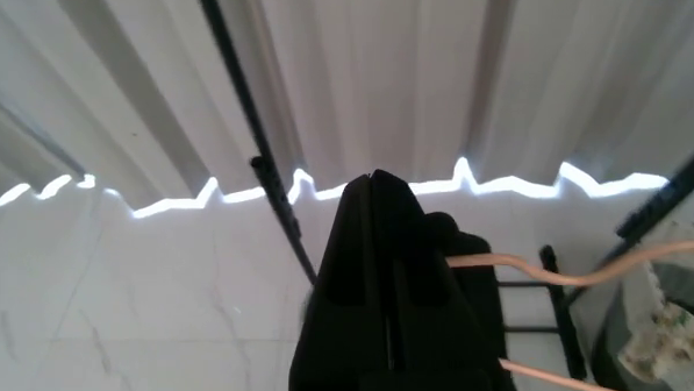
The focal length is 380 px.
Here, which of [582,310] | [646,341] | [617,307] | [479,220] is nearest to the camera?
[646,341]

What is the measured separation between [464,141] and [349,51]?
0.48 meters

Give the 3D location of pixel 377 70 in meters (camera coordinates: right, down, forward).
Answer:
(0.076, -0.313, 0.954)

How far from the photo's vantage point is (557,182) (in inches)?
53.69

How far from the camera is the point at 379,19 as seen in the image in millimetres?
841

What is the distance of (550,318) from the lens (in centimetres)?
115.5

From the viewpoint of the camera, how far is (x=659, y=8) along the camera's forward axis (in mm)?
796

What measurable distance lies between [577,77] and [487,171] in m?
0.41

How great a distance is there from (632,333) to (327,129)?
88.3cm

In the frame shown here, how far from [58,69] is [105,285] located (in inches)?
30.26

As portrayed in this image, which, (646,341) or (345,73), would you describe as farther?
(345,73)

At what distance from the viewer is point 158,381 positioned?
3.788ft

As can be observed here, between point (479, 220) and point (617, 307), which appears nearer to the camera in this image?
point (617, 307)

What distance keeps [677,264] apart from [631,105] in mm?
426

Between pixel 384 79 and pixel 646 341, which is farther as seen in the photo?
pixel 384 79

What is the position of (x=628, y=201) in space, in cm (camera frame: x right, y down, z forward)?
(97.6, 2.2, 131.6)

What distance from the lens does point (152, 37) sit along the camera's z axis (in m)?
0.90

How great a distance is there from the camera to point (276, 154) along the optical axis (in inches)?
48.84

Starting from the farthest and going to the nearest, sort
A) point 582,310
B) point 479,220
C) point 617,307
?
point 479,220 > point 582,310 > point 617,307

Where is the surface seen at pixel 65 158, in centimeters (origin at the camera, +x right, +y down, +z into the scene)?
(-102.2, -13.3, 134.2)

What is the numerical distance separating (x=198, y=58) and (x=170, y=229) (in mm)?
723

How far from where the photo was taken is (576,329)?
1111mm

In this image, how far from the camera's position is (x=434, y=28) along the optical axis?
33.80 inches
